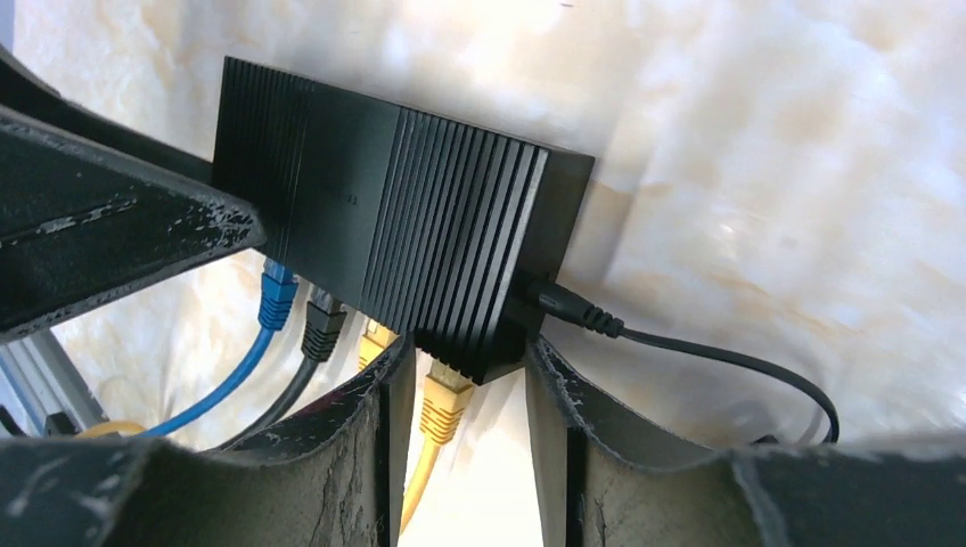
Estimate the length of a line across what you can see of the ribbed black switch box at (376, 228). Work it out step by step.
Physical size ≈ 6.2 cm
Endpoints: (355, 306), (410, 109)
Size in pixels = √((410 - 355)² + (306 - 109)²) = 205 px
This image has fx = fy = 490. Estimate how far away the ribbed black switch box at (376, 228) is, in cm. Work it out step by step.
Depth = focal length × physical size / size in pixels = 490 × 6.2 / 205 = 14.8 cm
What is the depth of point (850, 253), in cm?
10.8
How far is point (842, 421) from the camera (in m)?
0.112
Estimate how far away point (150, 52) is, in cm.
25.9
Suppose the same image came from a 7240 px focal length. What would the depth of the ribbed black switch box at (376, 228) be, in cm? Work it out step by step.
Depth = focal length × physical size / size in pixels = 7240 × 6.2 / 205 = 219.0 cm
